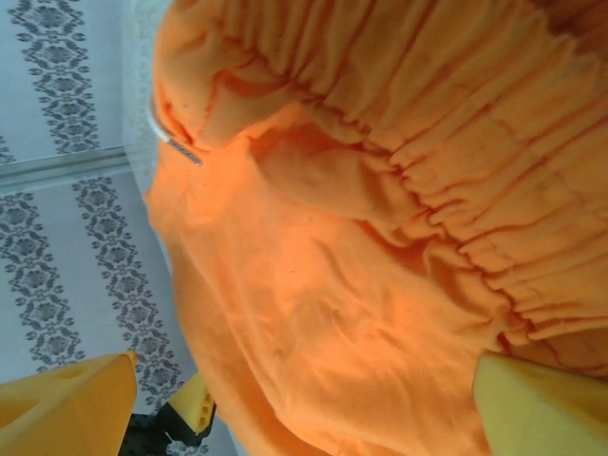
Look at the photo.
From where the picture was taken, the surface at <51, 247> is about 0.659 metres away.
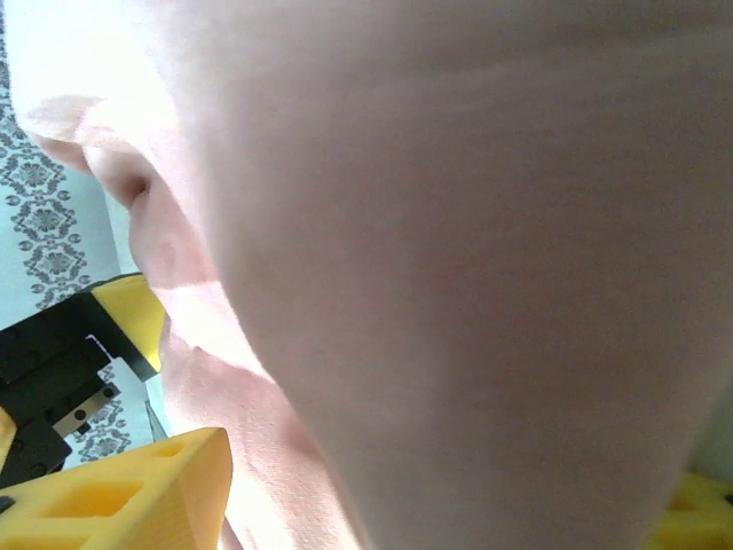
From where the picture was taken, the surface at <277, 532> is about 0.117 metres away.
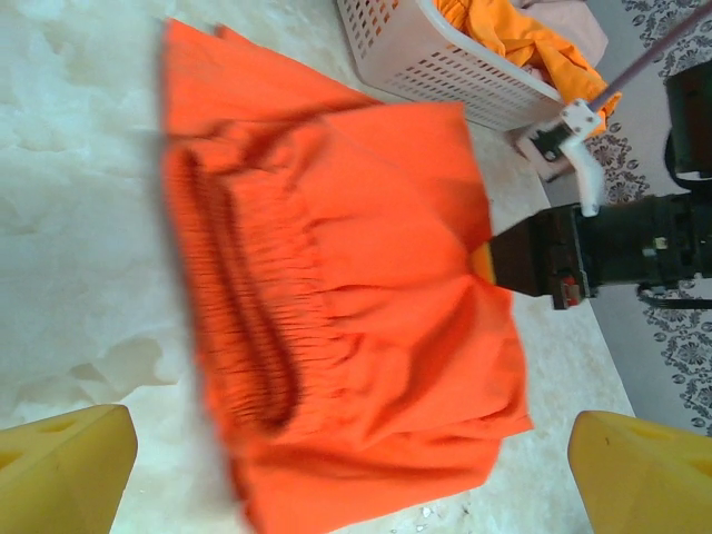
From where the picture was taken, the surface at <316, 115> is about 0.319 metres away.
